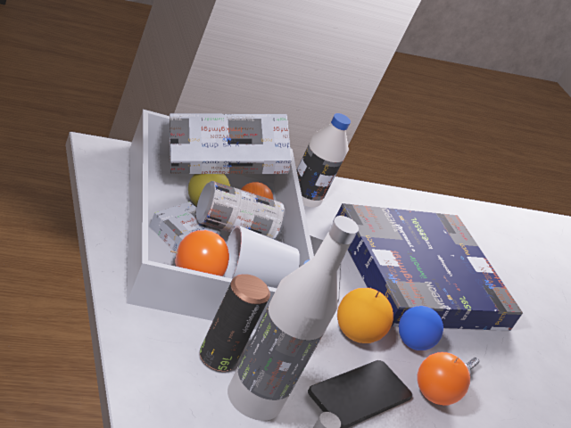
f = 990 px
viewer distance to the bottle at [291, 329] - 1.17 m
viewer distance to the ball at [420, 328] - 1.45 m
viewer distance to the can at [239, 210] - 1.46 m
